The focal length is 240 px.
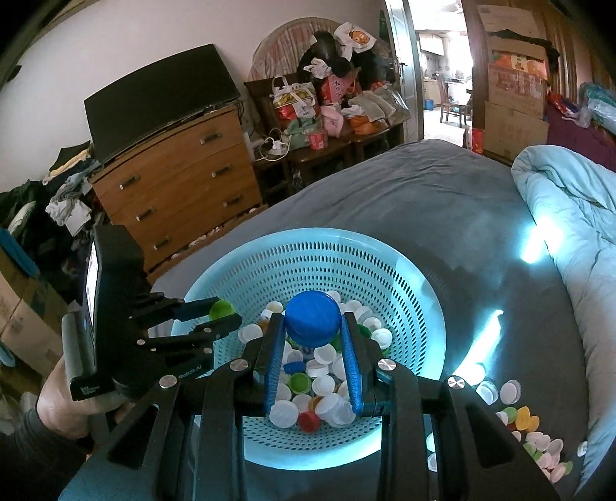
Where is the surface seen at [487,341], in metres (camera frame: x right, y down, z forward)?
(0.302, 0.137, 0.297)

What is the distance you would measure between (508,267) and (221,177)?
3.927 feet

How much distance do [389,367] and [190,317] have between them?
203mm

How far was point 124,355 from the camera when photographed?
10.9 cm

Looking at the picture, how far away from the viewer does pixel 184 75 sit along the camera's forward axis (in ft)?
2.85

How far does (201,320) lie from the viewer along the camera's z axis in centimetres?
30.3

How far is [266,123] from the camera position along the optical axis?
1.32 m

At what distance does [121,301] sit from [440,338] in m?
0.29

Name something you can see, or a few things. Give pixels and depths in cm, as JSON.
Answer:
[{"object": "blue cap", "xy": [312, 318], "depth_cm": 11.6}, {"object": "light blue perforated basket", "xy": [408, 278], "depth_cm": 30.3}, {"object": "wooden dresser", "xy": [180, 181], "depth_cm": 95.0}, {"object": "green cap", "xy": [220, 308], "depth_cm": 22.9}]

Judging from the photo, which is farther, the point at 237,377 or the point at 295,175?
the point at 295,175

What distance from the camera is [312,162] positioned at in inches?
50.15

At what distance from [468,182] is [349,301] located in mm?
642

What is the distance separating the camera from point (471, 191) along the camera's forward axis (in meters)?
0.61

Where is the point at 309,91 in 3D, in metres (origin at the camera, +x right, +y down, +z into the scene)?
(0.005, -1.070, 1.233)

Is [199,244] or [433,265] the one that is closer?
[433,265]

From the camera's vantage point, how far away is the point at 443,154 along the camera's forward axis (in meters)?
0.82

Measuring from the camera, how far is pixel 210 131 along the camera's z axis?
3.022 ft

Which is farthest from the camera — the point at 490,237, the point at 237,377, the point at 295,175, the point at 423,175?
the point at 295,175
